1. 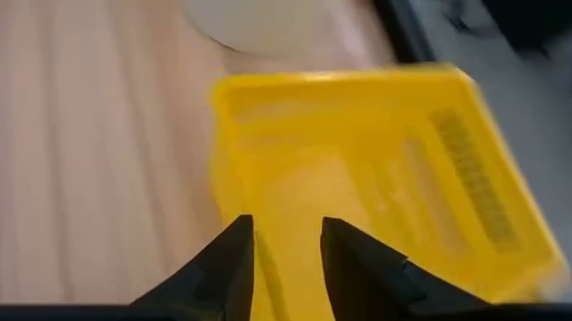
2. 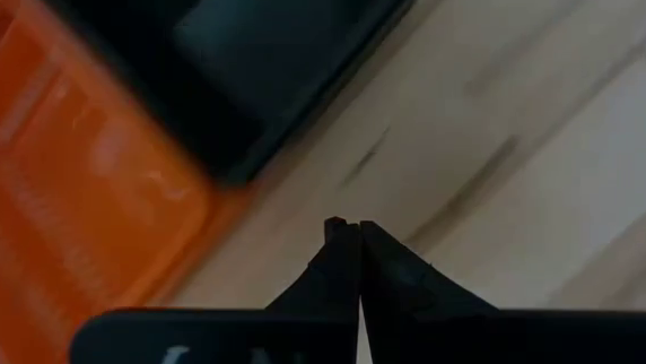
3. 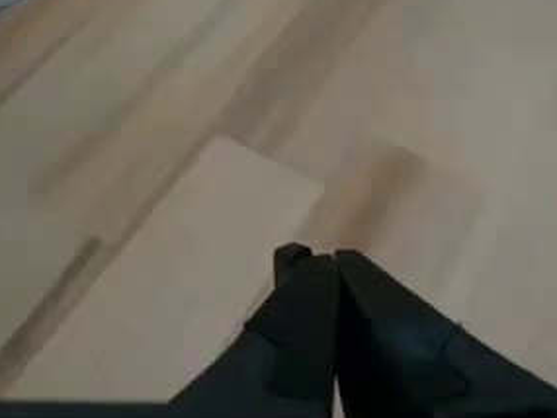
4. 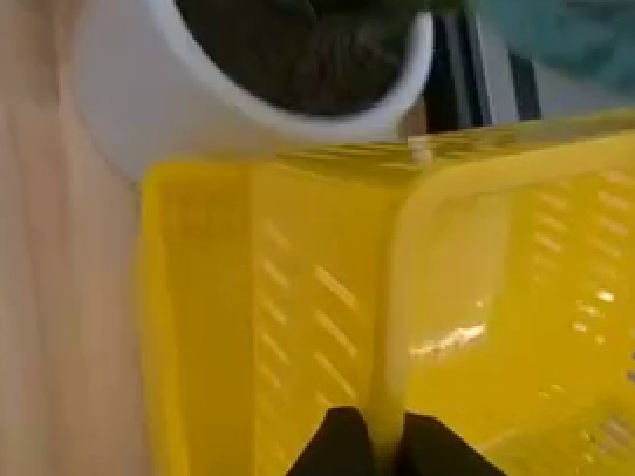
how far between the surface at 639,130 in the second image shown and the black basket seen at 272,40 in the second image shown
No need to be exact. about 16 cm
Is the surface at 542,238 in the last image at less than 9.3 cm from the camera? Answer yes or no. no
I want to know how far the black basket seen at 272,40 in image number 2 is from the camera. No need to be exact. about 17 cm
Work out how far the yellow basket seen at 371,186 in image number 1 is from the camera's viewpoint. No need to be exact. about 22 cm
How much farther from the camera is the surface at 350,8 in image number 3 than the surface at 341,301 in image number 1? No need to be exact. 15 cm
